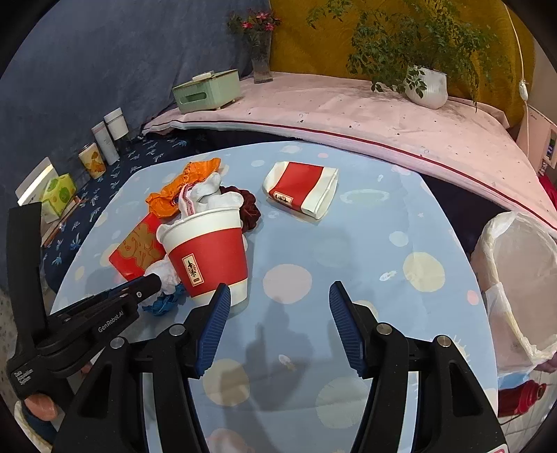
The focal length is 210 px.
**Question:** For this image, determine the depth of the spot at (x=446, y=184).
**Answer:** approximately 0.302 m

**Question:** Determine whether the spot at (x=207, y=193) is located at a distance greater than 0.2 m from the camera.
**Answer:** yes

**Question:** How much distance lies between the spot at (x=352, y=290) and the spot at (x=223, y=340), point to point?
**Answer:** approximately 0.133 m

